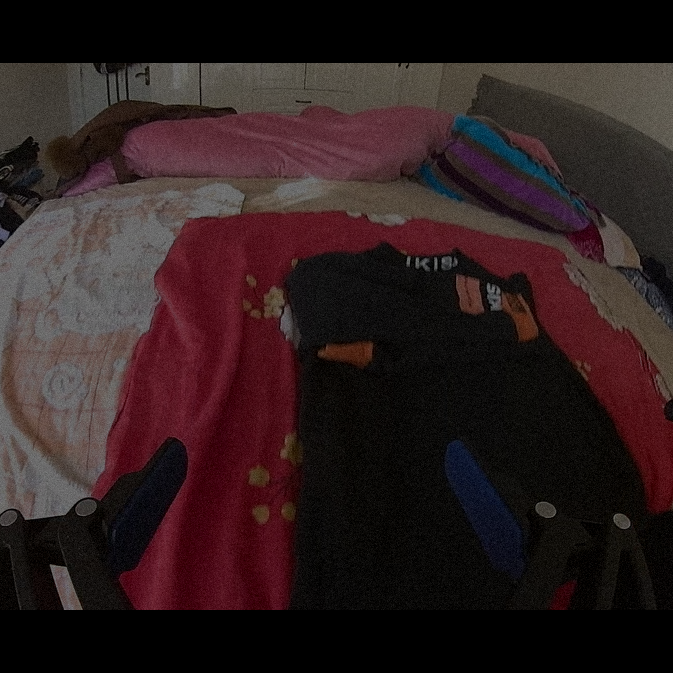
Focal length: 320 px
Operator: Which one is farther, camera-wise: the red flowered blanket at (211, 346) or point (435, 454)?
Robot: The red flowered blanket at (211, 346) is farther.
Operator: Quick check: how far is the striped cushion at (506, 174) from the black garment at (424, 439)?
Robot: About 0.765 m.
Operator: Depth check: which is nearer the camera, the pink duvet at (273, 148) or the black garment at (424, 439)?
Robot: It's the black garment.
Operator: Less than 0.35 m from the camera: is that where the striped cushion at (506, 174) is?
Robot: no
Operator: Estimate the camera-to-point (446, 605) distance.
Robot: Roughly 0.155 m from the viewpoint.
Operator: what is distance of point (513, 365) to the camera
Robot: Approximately 0.340 m.
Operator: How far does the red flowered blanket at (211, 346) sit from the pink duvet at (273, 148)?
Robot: Around 0.629 m, point to point.
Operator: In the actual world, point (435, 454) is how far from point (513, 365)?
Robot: That's roughly 0.168 m.
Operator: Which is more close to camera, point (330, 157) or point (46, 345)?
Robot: Point (46, 345) is nearer.
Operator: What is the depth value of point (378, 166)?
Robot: About 0.766 m from the camera.
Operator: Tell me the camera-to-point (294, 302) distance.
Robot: It's roughly 0.358 m from the lens.
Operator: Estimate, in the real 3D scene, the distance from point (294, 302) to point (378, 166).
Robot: That's roughly 0.607 m.
